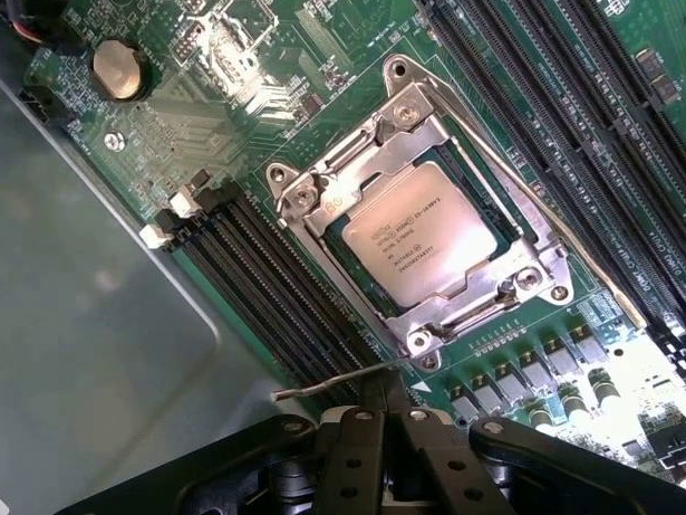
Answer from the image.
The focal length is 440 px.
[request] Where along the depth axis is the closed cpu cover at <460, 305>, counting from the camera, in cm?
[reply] Maybe 15.8cm.
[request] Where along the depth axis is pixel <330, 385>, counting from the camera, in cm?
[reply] Maybe 19.0cm.
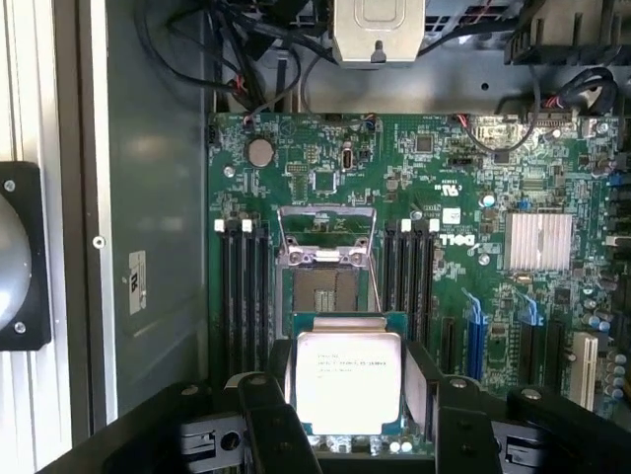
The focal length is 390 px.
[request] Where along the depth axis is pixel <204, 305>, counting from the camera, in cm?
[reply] Maybe 30.0cm.
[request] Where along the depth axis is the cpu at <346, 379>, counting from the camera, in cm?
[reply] Maybe 14.2cm.
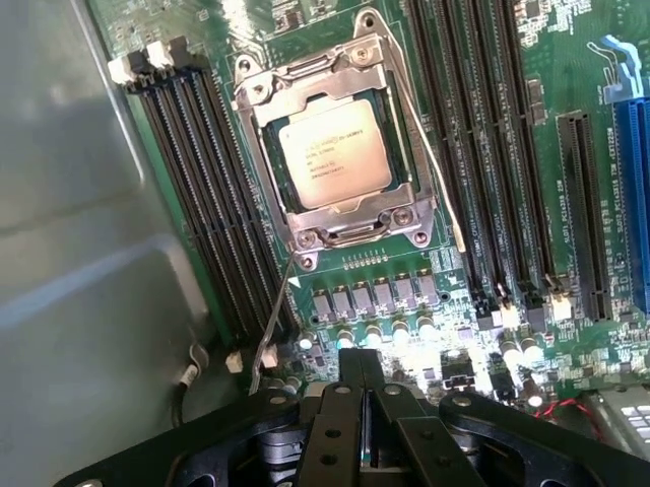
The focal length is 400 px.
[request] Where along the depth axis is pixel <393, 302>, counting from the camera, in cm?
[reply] Maybe 19.5cm.
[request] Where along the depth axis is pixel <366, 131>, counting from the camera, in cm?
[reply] Maybe 16.7cm.
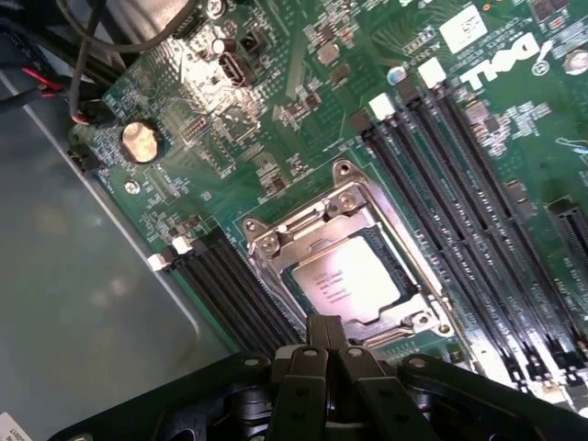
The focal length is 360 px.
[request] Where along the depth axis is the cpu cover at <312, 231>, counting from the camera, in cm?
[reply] Maybe 17.1cm.
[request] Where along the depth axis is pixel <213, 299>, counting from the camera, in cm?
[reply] Maybe 20.5cm.
